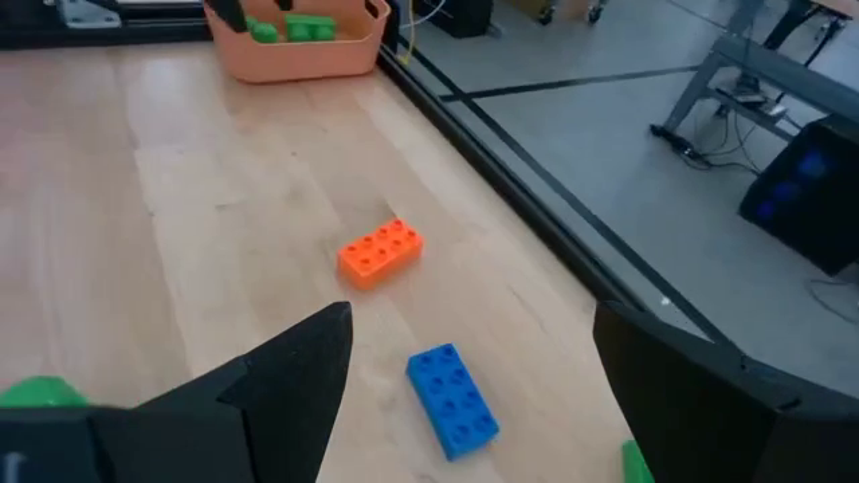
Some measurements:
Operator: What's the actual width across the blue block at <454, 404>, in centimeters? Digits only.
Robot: 3.3
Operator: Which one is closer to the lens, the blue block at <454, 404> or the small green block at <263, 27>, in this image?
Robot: blue block
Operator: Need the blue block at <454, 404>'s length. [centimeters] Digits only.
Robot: 6.4
